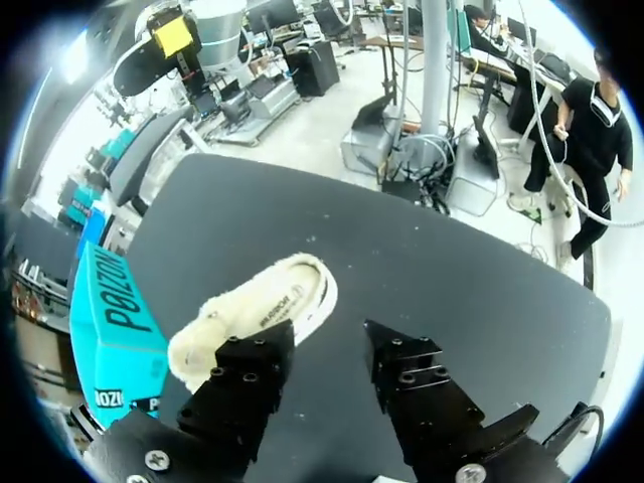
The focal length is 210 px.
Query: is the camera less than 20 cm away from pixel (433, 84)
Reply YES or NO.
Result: NO
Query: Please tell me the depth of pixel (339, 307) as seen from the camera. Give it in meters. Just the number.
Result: 0.247
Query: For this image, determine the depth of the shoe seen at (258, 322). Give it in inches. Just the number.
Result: 8.9
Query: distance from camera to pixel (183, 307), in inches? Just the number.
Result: 11.8
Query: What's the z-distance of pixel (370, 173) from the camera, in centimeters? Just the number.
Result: 106.2
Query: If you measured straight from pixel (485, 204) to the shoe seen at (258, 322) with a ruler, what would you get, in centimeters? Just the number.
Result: 101.4
